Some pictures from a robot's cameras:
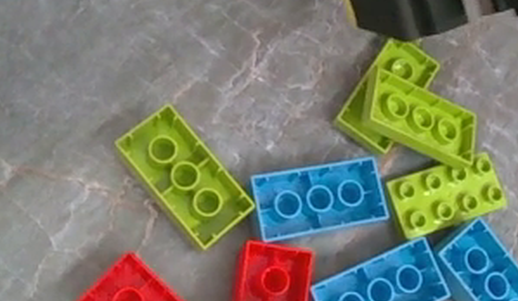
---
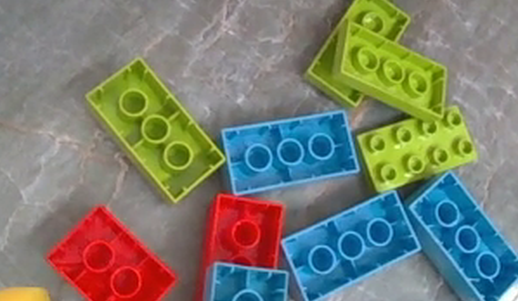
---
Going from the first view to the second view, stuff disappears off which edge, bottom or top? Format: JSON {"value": "top"}
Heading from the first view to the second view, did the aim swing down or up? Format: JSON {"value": "down"}
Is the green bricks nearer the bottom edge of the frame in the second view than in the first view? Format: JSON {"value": "no"}
